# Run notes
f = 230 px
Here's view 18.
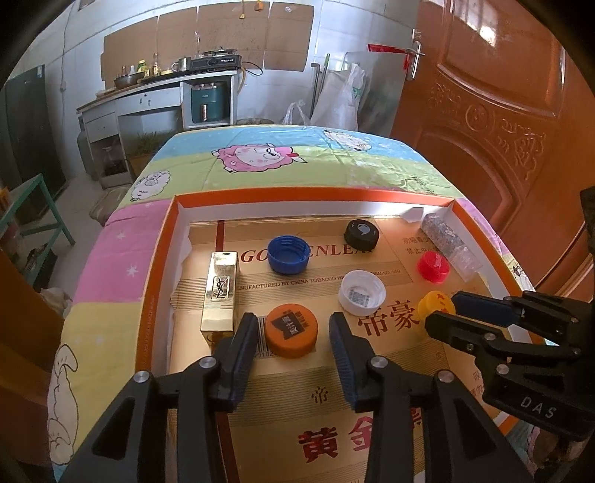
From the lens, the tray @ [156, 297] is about 12cm away.
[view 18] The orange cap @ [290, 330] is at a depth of 12cm.
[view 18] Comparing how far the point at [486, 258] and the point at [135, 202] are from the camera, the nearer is the point at [486, 258].
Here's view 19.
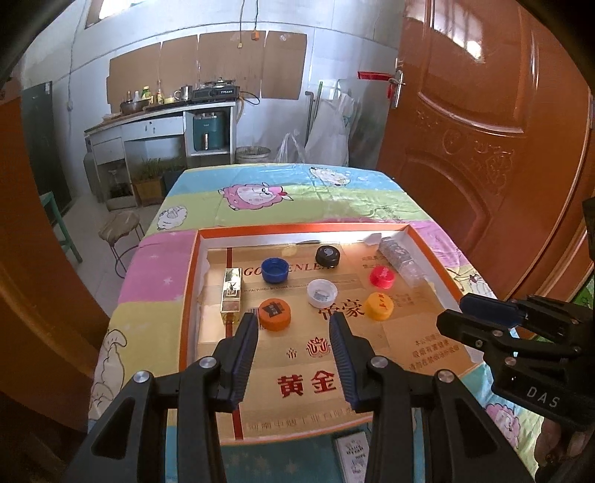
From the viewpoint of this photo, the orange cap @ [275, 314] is 20cm away.
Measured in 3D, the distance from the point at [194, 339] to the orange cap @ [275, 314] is 8cm.
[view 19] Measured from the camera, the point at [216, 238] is 27cm away.
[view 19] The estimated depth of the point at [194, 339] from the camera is 18cm.
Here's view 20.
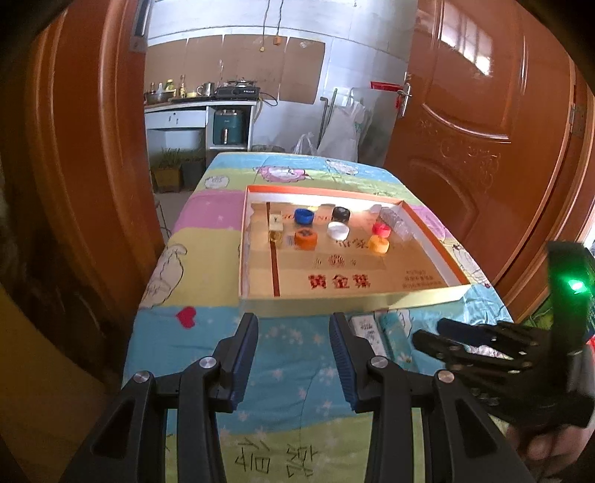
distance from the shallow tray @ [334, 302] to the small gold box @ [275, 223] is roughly 14cm
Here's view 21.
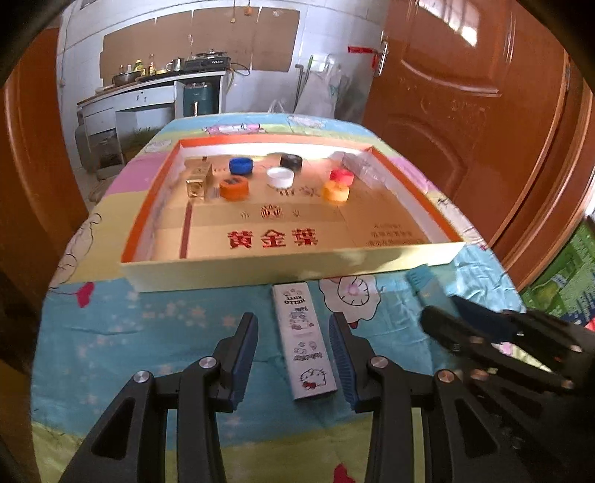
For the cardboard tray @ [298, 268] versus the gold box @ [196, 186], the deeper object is the gold box.
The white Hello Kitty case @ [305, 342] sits 13cm from the camera.
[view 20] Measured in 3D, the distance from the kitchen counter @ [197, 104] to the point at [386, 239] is 157cm.
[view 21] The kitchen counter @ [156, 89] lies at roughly 98cm from the camera.
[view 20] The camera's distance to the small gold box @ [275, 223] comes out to 30cm.
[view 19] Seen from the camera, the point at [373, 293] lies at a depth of 23cm.
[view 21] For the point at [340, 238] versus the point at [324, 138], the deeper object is the point at [324, 138].
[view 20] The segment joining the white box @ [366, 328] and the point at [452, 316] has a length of 13cm.
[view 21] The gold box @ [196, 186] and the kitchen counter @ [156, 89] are 155cm apart.
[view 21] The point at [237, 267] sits 14cm from the camera.
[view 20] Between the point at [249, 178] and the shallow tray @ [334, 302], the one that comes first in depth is the shallow tray @ [334, 302].
